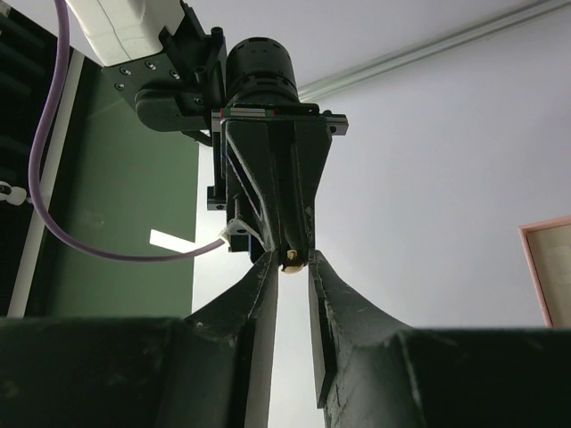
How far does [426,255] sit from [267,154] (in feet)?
1.812

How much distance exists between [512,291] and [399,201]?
25.1cm

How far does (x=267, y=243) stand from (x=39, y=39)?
12.683 ft

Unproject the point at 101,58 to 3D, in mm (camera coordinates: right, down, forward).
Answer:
(-135, -112, 246)

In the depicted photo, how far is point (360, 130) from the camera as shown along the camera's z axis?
79.3 cm

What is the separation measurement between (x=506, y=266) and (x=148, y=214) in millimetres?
2079

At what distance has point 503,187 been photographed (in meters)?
0.614

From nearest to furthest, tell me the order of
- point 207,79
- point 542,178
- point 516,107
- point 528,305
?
point 207,79
point 528,305
point 542,178
point 516,107

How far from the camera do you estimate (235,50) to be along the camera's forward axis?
27.2cm

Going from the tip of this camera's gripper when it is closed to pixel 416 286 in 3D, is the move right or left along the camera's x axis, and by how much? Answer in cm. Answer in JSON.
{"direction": "right", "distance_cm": 23.1}

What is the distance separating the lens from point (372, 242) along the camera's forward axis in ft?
2.310

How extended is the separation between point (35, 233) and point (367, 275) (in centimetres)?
298.0

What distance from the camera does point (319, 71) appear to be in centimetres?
83.7

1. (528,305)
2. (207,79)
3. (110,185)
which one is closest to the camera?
(207,79)

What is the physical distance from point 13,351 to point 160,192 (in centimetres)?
234.5

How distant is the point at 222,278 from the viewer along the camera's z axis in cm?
86.6

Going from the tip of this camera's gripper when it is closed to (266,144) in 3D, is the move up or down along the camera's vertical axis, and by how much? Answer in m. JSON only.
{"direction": "up", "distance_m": 0.054}

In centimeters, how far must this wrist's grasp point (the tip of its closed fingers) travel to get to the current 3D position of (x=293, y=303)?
62.8

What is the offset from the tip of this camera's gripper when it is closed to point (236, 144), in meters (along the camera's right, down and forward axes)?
(-0.027, -0.054, 0.025)

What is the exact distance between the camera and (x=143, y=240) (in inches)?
85.68

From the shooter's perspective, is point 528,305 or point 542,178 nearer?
point 528,305

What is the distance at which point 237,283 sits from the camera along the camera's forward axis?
0.103 meters

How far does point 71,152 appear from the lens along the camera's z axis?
9.695 ft

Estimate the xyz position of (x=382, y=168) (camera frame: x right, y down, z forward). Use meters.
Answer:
(0.196, -0.097, 0.739)

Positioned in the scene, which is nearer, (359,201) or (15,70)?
(359,201)

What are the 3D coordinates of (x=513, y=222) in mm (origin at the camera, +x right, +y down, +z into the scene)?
(382, 14, 591)

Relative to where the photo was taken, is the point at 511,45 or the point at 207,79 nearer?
the point at 207,79
